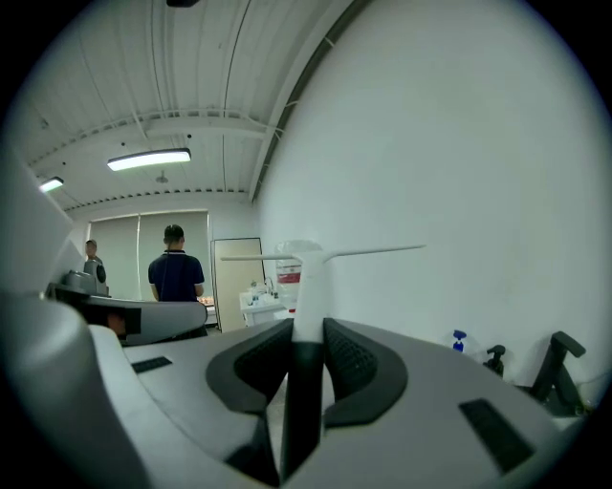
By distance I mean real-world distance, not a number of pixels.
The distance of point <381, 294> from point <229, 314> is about 2.74 metres.
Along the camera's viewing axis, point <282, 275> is 0.85 metres out.
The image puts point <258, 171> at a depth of 2.20 metres.
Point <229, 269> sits 2.53 metres from the camera.
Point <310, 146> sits 0.96 metres from the camera.
